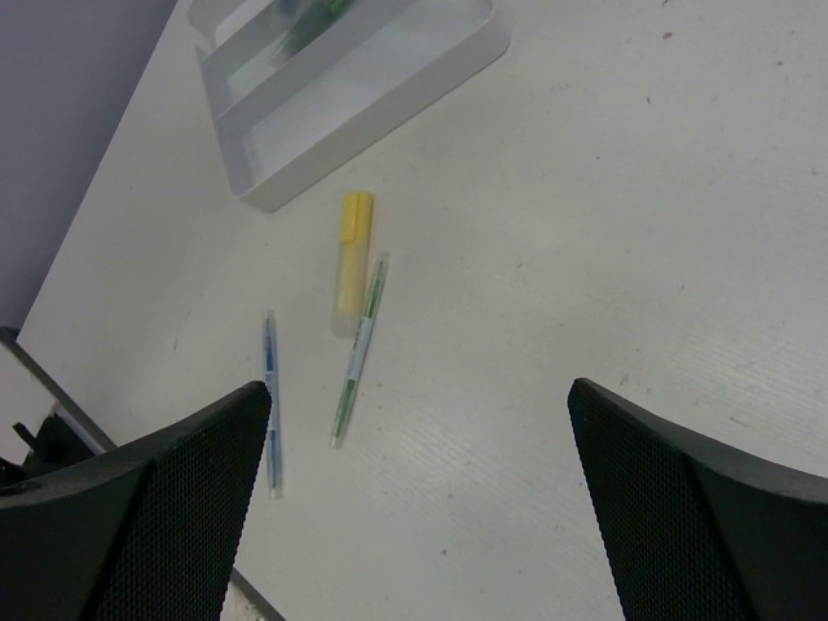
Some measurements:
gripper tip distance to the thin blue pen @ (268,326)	31.5 centimeters
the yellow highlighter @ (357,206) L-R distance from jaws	left by 5.2 centimeters
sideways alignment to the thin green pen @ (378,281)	left by 3.5 centimeters
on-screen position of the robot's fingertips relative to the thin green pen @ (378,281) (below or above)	below
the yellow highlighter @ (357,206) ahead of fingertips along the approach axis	24.4 centimeters
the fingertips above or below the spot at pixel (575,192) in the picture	below
